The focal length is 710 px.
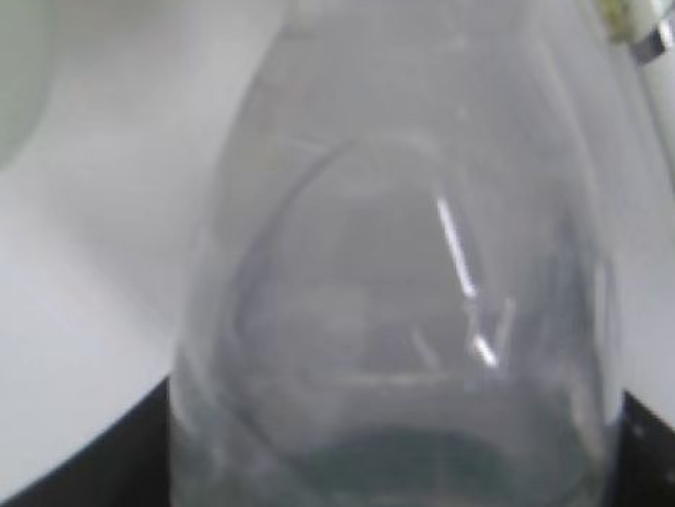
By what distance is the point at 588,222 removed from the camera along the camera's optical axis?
0.158 metres

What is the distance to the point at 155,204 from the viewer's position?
0.153 m

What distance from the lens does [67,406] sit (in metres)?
0.174

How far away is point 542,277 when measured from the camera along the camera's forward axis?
16.2cm

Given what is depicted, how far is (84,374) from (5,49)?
0.074 metres

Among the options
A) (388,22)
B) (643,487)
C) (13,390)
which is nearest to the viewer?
(643,487)

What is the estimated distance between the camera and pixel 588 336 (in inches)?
6.68

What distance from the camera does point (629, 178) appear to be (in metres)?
0.154

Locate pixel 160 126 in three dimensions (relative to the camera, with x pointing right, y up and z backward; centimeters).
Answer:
(-3.6, 2.6, -14.6)

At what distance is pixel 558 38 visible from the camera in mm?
141

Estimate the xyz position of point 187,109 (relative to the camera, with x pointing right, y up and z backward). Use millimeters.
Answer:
(-30, 29, -145)

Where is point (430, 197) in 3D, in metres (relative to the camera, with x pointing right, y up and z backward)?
(0.020, 0.012, -0.153)

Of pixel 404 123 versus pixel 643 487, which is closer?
pixel 643 487

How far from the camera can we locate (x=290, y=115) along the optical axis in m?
0.146

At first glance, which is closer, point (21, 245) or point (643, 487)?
point (643, 487)

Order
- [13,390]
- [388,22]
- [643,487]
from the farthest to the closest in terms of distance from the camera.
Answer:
[13,390] > [388,22] > [643,487]

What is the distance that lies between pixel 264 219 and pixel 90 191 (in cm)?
3.6

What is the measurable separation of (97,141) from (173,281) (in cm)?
3.5

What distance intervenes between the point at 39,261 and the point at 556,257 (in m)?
0.114

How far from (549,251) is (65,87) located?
10.8 centimetres

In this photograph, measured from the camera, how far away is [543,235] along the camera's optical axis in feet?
0.521

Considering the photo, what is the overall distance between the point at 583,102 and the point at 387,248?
5.1cm
